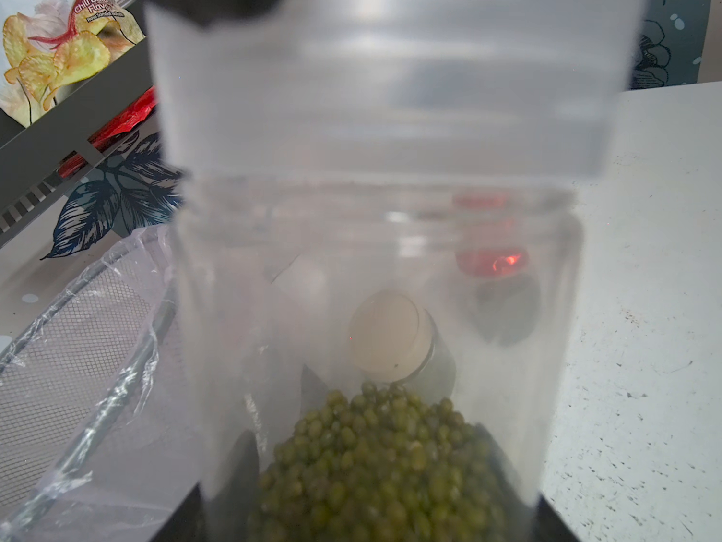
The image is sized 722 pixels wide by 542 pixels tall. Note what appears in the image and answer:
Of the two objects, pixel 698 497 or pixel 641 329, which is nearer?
pixel 698 497

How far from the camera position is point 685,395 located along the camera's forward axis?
267mm

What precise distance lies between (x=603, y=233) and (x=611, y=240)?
0.014 metres

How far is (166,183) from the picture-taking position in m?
0.526

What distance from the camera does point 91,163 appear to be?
336 mm

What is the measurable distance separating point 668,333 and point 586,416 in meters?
0.102

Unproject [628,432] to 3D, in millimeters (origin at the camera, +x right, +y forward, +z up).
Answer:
(217, 270, -122)

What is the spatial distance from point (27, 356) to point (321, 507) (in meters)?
0.349

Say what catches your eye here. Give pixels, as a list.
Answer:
- clear jar [373,279]
- translucent white lid [383,80]

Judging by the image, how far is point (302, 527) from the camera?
0.199 feet

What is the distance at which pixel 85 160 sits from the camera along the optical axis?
0.337 m

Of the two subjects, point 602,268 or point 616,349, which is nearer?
point 616,349

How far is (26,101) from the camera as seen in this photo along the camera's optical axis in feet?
1.109

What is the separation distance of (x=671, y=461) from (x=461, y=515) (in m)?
0.313

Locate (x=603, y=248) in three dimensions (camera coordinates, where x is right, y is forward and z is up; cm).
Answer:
(27.2, 36.8, 2.4)

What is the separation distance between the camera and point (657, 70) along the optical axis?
20.27 inches

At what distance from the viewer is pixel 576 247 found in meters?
0.382

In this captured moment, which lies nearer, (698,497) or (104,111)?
(698,497)
